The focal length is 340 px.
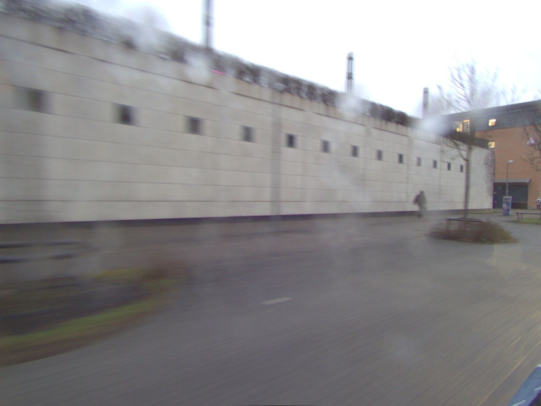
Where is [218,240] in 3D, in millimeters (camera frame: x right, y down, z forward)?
(-1346, 933, 8739)

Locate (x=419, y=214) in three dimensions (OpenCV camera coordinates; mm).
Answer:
(9189, 670, 20390)

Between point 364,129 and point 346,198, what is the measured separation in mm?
4083

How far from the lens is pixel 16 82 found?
393 cm

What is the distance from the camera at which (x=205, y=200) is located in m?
12.9

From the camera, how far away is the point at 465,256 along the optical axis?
7.90 m

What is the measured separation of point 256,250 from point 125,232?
13.7 ft

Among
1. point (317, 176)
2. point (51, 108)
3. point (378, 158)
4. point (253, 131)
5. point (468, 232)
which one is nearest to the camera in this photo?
point (51, 108)

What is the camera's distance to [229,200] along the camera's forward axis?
13.5 m

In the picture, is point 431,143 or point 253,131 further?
point 431,143

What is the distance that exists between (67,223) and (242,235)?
17.1 feet

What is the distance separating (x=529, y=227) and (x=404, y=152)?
802cm

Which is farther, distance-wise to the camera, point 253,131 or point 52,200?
point 253,131

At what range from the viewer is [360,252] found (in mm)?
7837

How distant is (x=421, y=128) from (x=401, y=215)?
247 inches

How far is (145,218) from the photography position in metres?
11.5

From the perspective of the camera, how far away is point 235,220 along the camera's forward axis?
1359 cm

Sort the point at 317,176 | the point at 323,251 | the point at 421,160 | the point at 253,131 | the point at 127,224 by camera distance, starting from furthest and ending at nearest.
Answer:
the point at 421,160, the point at 317,176, the point at 253,131, the point at 127,224, the point at 323,251

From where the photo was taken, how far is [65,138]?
9.98 metres

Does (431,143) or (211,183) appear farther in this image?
(431,143)

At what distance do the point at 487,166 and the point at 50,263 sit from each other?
34523mm

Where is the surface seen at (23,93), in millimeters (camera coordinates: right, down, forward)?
(-2876, -1223, 3976)

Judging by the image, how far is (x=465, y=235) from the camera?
11.3 metres
